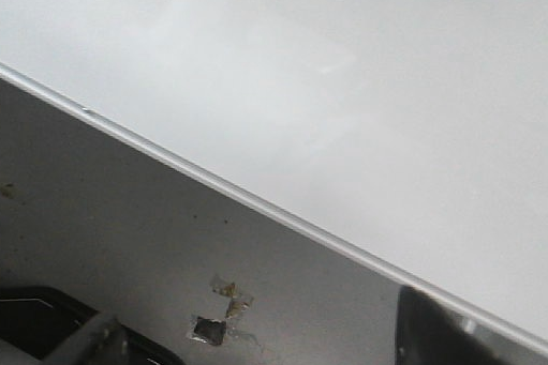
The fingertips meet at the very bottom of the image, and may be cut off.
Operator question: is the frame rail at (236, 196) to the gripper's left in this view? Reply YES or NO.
YES
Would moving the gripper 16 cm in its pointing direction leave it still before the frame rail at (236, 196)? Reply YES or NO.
YES
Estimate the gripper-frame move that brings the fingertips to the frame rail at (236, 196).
2.3 cm left / 9.0 cm down / 35.1 cm forward
